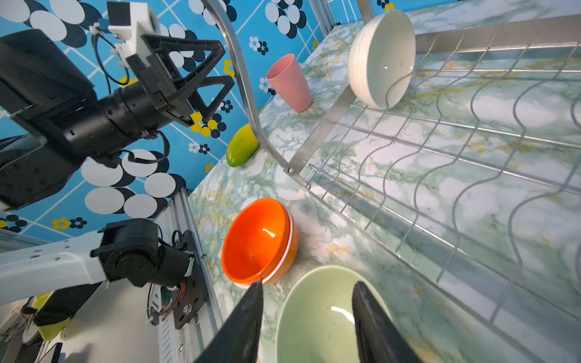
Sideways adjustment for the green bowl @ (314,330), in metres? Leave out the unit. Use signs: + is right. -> 0.013
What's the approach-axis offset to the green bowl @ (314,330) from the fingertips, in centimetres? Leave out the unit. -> 6.7
